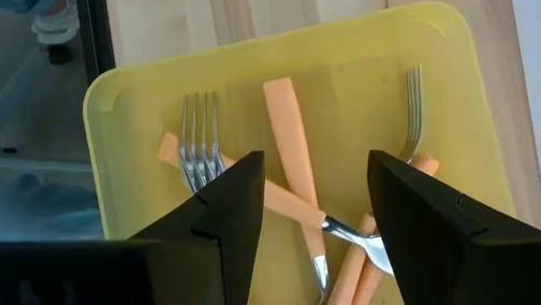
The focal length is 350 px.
(1) Along the gripper's pointing direction, would the fork @ 413,77 lie beyond a 300 millimetres advance? Return a boolean.
Solution: False
(2) Forward gap along the gripper's pointing direction between gripper tips and the yellow tray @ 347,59? Reply in plain English.
Solution: 124 millimetres along the approach axis.
(3) how much left or right till im lined up with the yellow tray
Reply in plain English.
Solution: 25 millimetres to the right to line up with the yellow tray.
(4) For the fork @ 413,77, what's the left/right correction for the gripper? Reply in plain English.
Solution: From here, 66 millimetres to the right.
